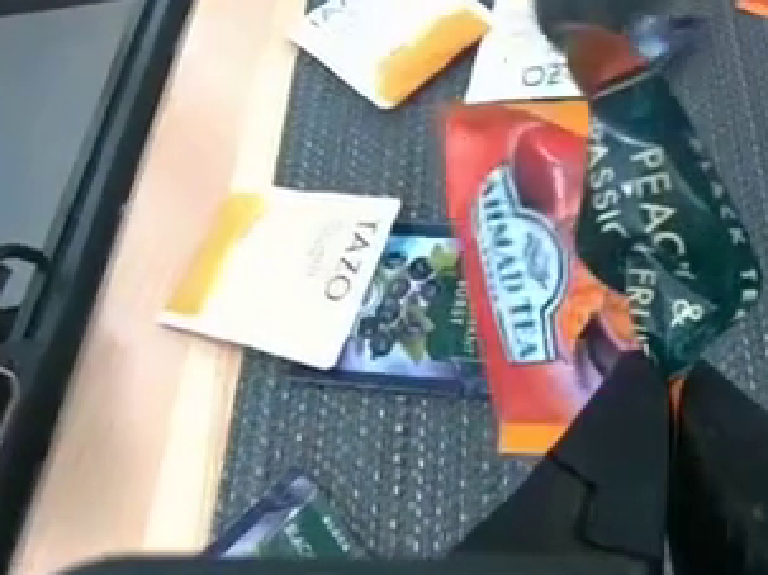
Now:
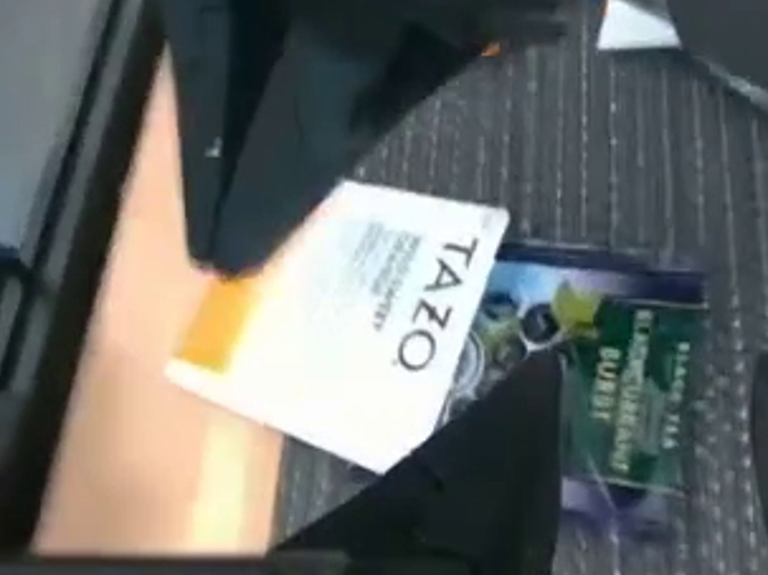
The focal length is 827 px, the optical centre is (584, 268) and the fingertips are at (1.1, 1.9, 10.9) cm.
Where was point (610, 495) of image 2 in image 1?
[461, 369]
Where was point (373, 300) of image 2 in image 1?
[309, 259]
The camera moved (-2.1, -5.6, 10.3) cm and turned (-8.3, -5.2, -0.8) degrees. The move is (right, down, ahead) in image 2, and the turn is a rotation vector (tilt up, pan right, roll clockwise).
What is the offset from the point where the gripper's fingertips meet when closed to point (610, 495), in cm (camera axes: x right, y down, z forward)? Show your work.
Match in image 1: (461, 369)
Lens distortion: small
With the camera's turn undone = (461, 369) rotated by (8.3, 5.2, 0.8) degrees = (537, 247)
Disparity in y = 247 - 495 = -248 px
Pixels from centre = 247 - 268 = -21 px
Depth = (focal length * move down - pixels from centre * move ahead) / disparity = (827 * (-5.6) - (-21) * 10.3) / (-248) = (-4631.2 - (-216.3)) / (-248) = -4414.9 / (-248) = 17.8 cm
Right of the camera = (x - centre x) * depth / focal length = (610 - 584) * 17.8 / 827 = 0.6 cm
Down from the camera = (y - centre y) * depth / focal length = (495 - 268) * 17.8 / 827 = 4.9 cm
From the fingertips = (right, down, depth) - fingertips = (0.6, 4.9, 17.8) - (1.1, 1.9, 10.9) = (-0.5, 3.0, 6.9) cm
Between the fingers? no
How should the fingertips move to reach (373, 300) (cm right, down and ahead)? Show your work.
Match in image 1: (309, 259)
Lens distortion: small
With the camera's turn undone = (309, 259) rotated by (8.3, 5.2, 0.8) degrees = (388, 137)
Disparity in y = 137 - 300 = -163 px
Pixels from centre = 137 - 268 = -131 px
Depth = (focal length * move down - pixels from centre * move ahead) / disparity = (827 * (-5.6) - (-131) * 10.3) / (-163) = (-4631.2 - (-1349.3)) / (-163) = -3281.9 / (-163) = 20.1 cm
Right of the camera = (x - centre x) * depth / focal length = (373 - 584) * 20.1 / 827 = -5.1 cm
Down from the camera = (y - centre y) * depth / focal length = (300 - 268) * 20.1 / 827 = 0.8 cm
From the fingertips = (right, down, depth) - fingertips = (-5.1, 0.8, 20.1) - (1.1, 1.9, 10.9) = (-6.2, -1.1, 9.2) cm
Between the fingers? no
